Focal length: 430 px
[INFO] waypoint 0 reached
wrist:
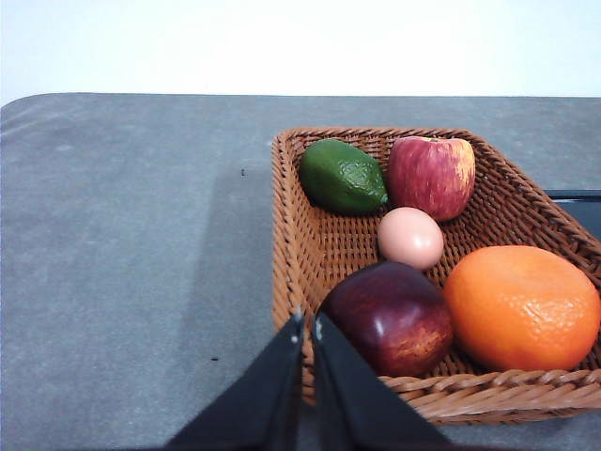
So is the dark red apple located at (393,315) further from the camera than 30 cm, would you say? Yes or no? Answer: no
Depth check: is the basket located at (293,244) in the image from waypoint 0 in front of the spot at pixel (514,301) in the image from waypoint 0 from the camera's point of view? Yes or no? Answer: no
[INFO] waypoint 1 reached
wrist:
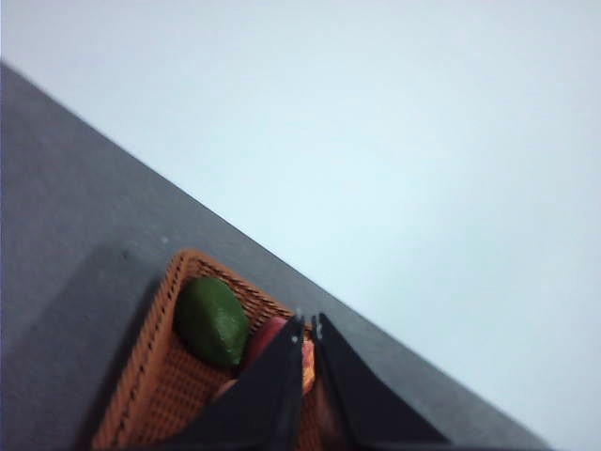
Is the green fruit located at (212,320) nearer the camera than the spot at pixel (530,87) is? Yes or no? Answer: yes
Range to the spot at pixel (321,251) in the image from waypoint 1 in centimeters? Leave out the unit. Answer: 78.2
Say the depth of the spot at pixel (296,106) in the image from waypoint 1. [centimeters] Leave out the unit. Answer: 67.5
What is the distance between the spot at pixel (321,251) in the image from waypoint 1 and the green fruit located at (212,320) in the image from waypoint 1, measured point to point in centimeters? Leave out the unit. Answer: 43.1
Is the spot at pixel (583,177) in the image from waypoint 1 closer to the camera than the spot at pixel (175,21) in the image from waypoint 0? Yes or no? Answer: no
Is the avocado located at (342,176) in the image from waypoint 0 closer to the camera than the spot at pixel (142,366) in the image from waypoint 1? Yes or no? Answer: no
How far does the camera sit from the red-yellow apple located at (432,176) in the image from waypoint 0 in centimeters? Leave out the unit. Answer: 32.7
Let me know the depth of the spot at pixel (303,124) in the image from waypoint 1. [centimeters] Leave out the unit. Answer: 68.8
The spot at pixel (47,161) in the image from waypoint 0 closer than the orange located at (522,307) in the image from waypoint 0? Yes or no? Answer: no
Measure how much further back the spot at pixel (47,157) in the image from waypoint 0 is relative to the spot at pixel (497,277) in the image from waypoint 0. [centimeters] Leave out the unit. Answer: 25.8
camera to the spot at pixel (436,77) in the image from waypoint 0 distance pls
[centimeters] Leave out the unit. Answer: 70.1
